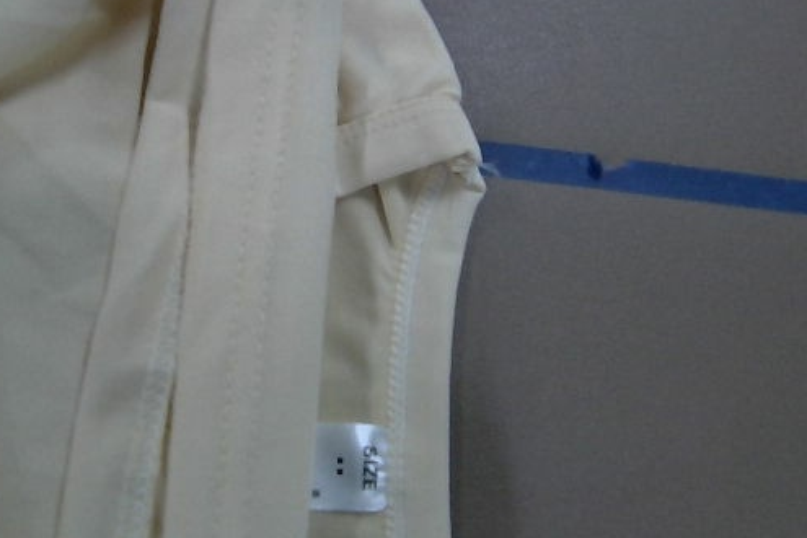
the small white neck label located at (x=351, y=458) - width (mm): 17
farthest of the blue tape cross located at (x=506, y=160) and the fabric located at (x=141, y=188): blue tape cross
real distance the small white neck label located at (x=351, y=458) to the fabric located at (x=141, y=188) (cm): 8.0
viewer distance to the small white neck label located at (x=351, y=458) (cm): 17.7
